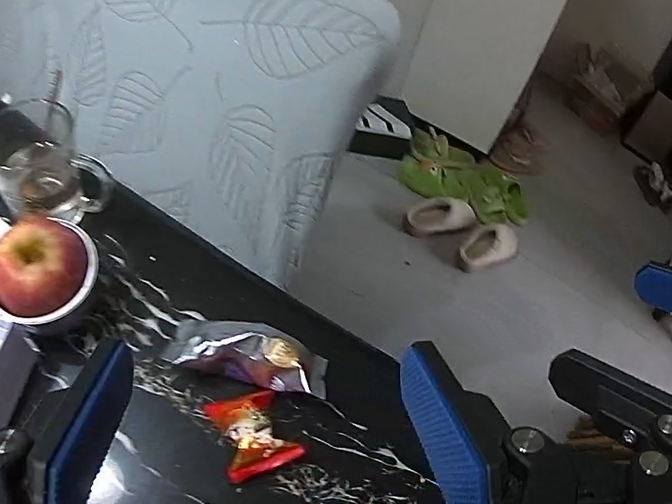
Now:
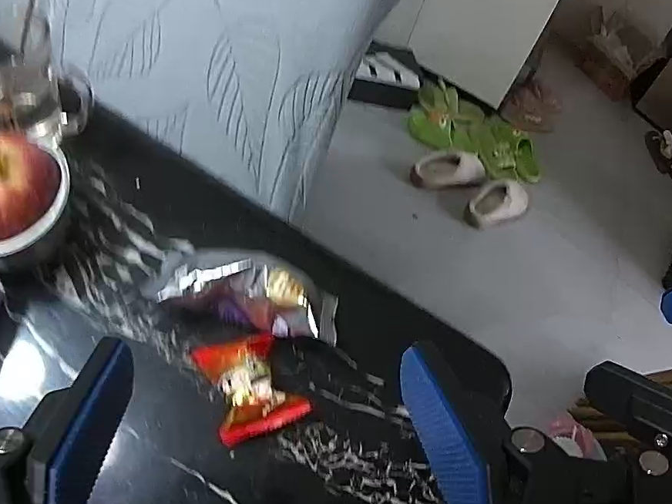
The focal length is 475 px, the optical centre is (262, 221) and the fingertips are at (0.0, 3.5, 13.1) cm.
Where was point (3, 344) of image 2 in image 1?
[38, 398]
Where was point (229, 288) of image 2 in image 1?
[235, 352]
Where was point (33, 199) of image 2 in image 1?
[66, 279]
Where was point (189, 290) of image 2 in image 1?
[202, 354]
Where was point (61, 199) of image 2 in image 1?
[90, 279]
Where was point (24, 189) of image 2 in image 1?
[58, 270]
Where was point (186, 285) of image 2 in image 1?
[199, 351]
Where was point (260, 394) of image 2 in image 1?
[262, 440]
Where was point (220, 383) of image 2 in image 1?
[228, 432]
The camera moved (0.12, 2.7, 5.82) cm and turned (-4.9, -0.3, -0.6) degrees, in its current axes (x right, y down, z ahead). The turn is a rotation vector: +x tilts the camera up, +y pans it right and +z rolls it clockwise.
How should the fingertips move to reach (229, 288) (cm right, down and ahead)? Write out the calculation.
Match in image 1: (235, 352)
Lens distortion: too large to triangulate
Depth: about 29.4 cm
Right of the camera = (x - centre x) * depth / focal length = (229 - 262) * 29.4 / 475 = -2.0 cm
Down from the camera = (y - centre y) * depth / focal length = (288 - 221) * 29.4 / 475 = 4.1 cm
From the fingertips = (right, down, depth) - fingertips = (-2.0, 4.1, 29.4) - (0.0, 3.5, 13.1) = (-2.0, 0.6, 16.3) cm
If I closed now, would that point be between the fingertips? no
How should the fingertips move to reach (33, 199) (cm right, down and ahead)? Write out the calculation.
Match in image 1: (66, 279)
Lens distortion: too large to triangulate
Depth: about 27.2 cm
Right of the camera: about -14.3 cm
Down from the camera: about -1.3 cm
From the fingertips = (right, down, depth) - fingertips = (-14.3, -1.3, 27.2) - (0.0, 3.5, 13.1) = (-14.3, -4.8, 14.1) cm
If I closed now, would that point be between the fingertips? no
